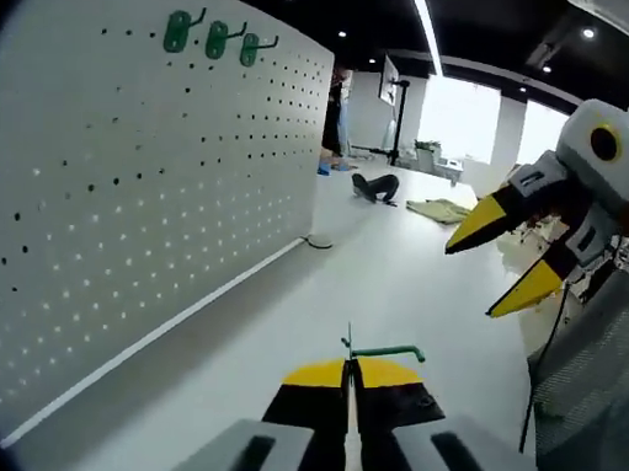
Which is at a greater distance from the camera, the point at <470, 94> or the point at <147, 219>? Answer: The point at <470, 94>.
Which is at a greater distance from the camera, the point at <380, 46> or the point at <229, 268>? Answer: The point at <380, 46>.
Which is at a greater distance from the camera, the point at <457, 59> or the point at <223, 417>? Answer: The point at <457, 59>.
Compute the depth of the point at <233, 43> in camera coordinates. Use centimeters. Answer: Approximately 22.0 cm.
Estimate the true distance between the point at <470, 94> and the point at <223, 417>. Use centimeters. Answer: Approximately 610.9 cm.
